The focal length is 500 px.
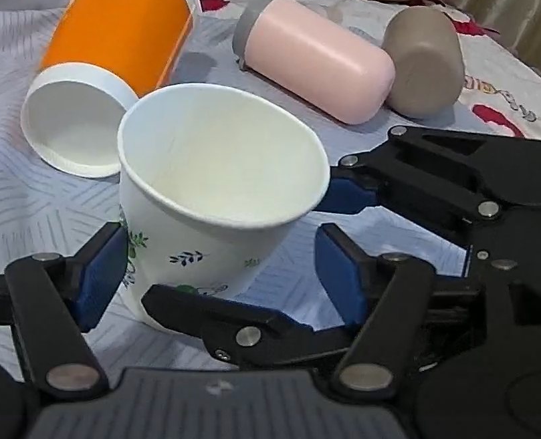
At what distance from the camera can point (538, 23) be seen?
3.355ft

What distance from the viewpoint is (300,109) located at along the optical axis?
1.167 feet

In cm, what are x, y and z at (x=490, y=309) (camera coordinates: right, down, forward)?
(4.1, 1.8, 8.6)

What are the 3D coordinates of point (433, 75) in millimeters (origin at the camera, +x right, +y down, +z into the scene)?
(132, -109, 370)

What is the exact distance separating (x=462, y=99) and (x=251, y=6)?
0.314 m

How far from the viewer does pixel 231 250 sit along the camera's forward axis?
141 mm

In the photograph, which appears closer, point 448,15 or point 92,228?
point 92,228

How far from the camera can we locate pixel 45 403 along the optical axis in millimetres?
62

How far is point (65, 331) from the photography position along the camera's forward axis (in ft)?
0.247

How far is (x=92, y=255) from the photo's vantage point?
0.384 feet

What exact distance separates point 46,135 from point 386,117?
26.6cm

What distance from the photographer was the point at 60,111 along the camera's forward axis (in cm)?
21.5

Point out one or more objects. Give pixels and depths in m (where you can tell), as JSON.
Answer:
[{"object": "brown cup", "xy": [424, 69], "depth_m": 0.369}, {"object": "orange cup", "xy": [117, 59], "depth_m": 0.223}, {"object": "pink bottle", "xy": [317, 62], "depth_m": 0.339}, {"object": "white paper cup", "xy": [210, 199]}]

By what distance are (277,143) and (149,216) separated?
58 millimetres

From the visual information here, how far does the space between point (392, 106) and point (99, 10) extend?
0.811 ft

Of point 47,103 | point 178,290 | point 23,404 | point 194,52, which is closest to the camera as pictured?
point 23,404

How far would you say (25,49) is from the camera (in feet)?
0.959

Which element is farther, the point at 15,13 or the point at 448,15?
the point at 448,15
